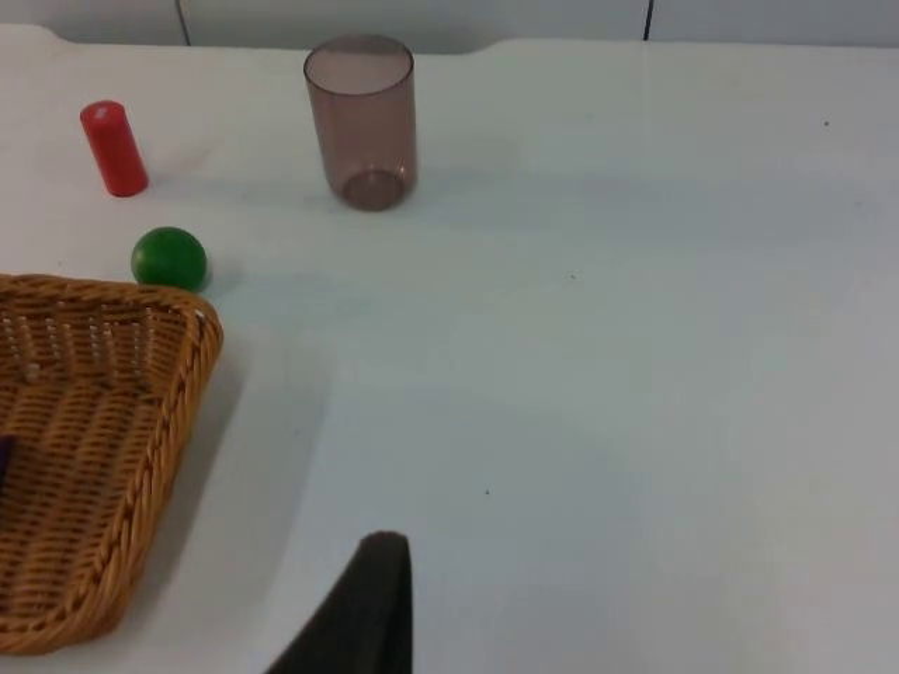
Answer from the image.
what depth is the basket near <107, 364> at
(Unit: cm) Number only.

48.2

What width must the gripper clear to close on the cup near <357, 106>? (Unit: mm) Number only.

64

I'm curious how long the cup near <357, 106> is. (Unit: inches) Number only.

4.4

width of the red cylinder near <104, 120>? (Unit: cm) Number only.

2.8

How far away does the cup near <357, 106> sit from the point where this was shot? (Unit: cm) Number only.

52.5

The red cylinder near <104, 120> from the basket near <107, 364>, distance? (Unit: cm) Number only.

19.3

